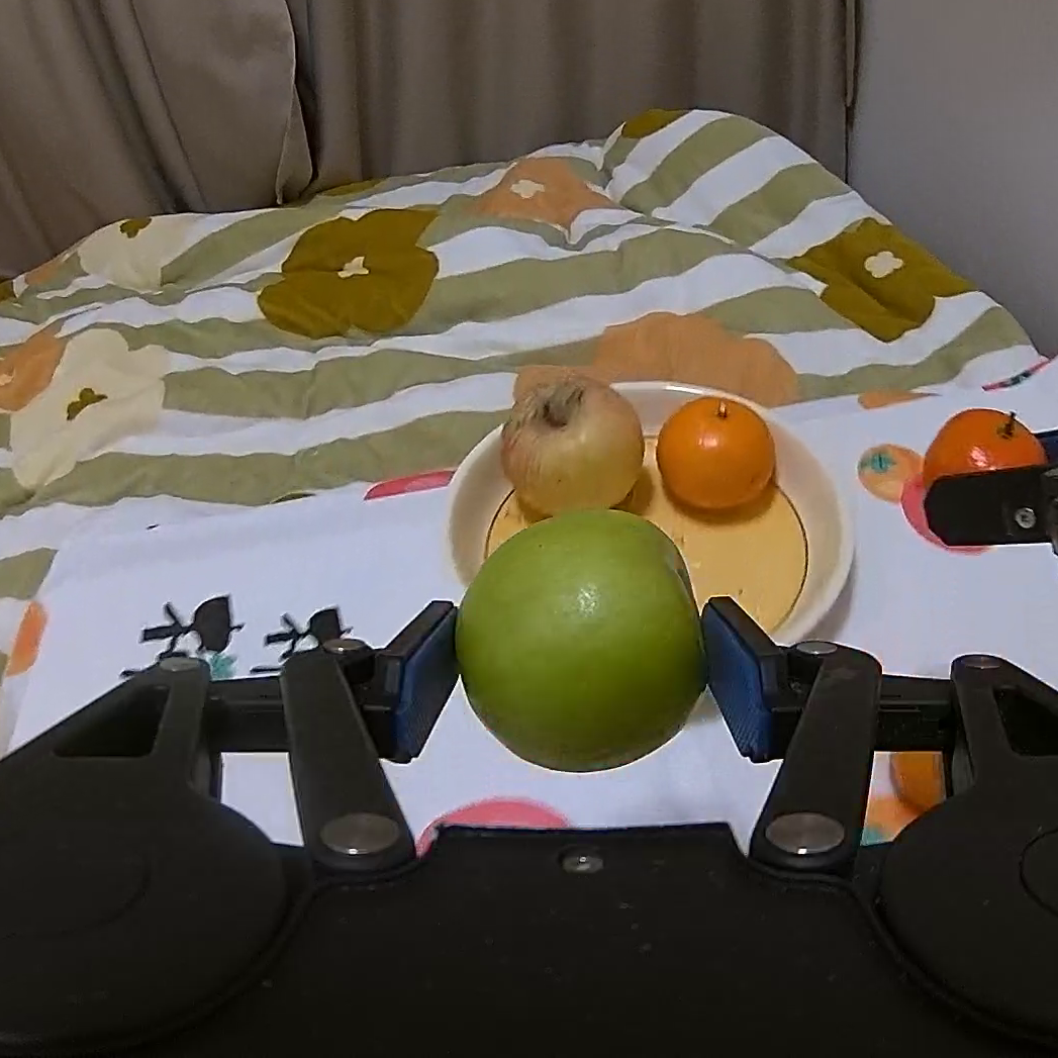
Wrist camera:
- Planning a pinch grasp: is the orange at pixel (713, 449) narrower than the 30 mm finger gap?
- Nope
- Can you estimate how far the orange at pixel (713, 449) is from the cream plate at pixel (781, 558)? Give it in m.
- 0.064 m
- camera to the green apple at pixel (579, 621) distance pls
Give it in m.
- 0.125 m
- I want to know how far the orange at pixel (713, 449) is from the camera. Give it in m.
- 0.369 m
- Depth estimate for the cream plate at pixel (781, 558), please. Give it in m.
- 0.364 m
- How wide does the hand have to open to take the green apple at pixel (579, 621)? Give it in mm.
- 45 mm
